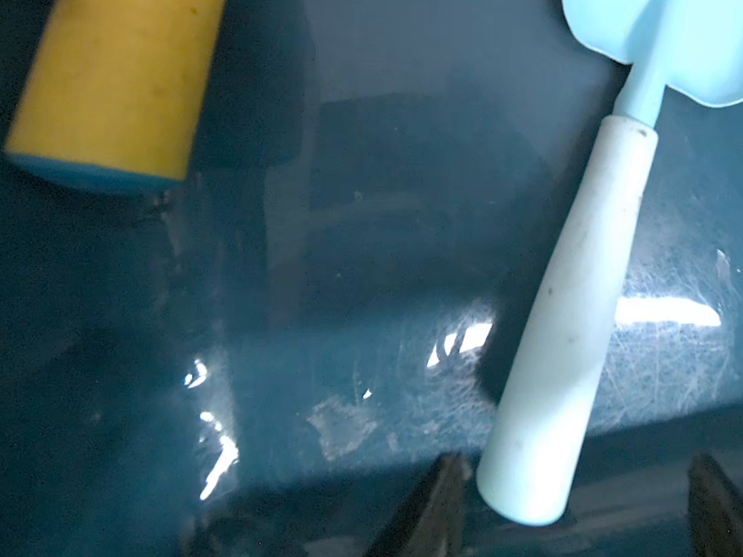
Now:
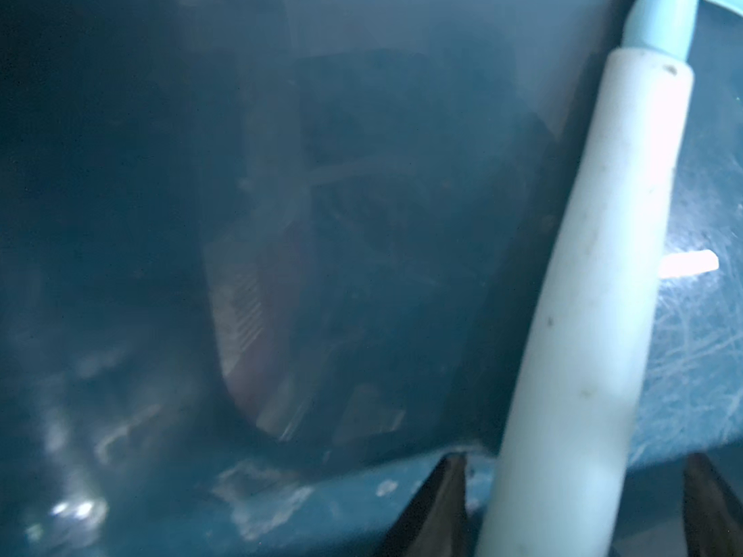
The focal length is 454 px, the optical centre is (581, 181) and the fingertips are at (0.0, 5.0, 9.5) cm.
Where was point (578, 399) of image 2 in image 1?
[566, 343]
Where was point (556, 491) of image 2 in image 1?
[545, 405]
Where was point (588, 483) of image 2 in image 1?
[568, 401]
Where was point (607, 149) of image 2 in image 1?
[597, 179]
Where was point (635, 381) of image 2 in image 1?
[606, 335]
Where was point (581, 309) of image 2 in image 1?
[572, 284]
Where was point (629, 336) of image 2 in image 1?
[604, 304]
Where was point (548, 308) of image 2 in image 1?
[549, 282]
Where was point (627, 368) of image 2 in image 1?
[601, 325]
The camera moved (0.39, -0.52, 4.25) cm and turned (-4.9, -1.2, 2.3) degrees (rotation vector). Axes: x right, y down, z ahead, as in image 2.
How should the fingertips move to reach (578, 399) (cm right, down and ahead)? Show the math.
In image 1: (566, 343)
Lens distortion: small
Corrected for the turn = (566, 343) rotated by (4.9, 1.2, -2.3) degrees = (581, 301)
Parallax in y = 301 − 399 = -98 px
Pixels from centre = 301 − 181 = 120 px
Depth = (focal length × move down − pixels from centre × move ahead) ÷ parallax = (454 × (-0.52) − 120 × 4.25) ÷ (-98) = (-236.08 − 510) ÷ (-98) = -746.08 ÷ (-98) = 7.6 cm
Right of the camera ≈ -0.1 cm
Down from the camera ≈ 3.4 cm
From the fingertips = (right, down, depth) − fingertips = (-0.1, 3.4, 7.6) − (0.0, 5.0, 9.5) = (-0.1, -1.6, -1.9) cm
Between the fingers? no
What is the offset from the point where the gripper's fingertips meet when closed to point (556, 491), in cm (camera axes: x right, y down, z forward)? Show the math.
In image 1: (545, 405)
Lens distortion: small
Corrected for the turn = (545, 405) rotated by (4.9, 1.2, -2.3) degrees = (564, 359)
Parallax in y = 359 − 491 = -132 px
Pixels from centre = 359 − 181 = 178 px
Depth = (focal length × move down − pixels from centre × move ahead) ÷ parallax = (454 × (-0.52) − 178 × 4.25) ÷ (-132) = (-236.08 − 756.5) ÷ (-132) = -992.58 ÷ (-132) = 7.5 cm
Right of the camera ≈ -0.4 cm
Down from the camera ≈ 4.8 cm
From the fingertips = (right, down, depth) − fingertips = (-0.4, 4.8, 7.5) − (0.0, 5.0, 9.5) = (-0.4, -0.2, -2.0) cm
Between the fingers? maybe
